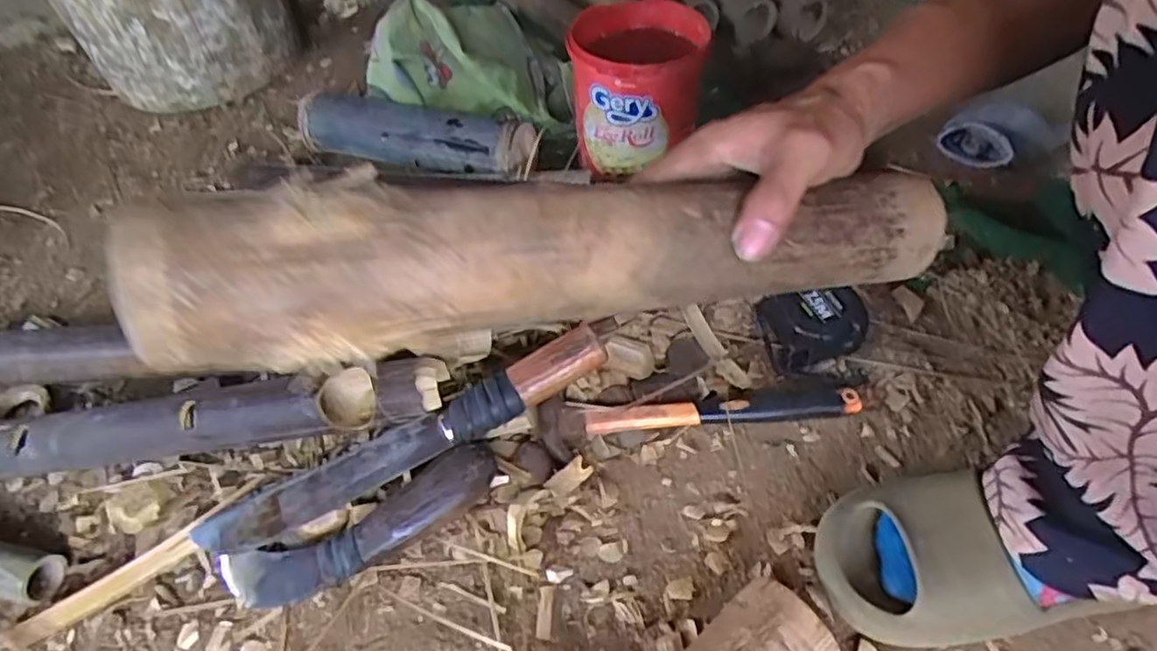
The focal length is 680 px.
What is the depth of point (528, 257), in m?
0.289
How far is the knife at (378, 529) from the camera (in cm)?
51.5
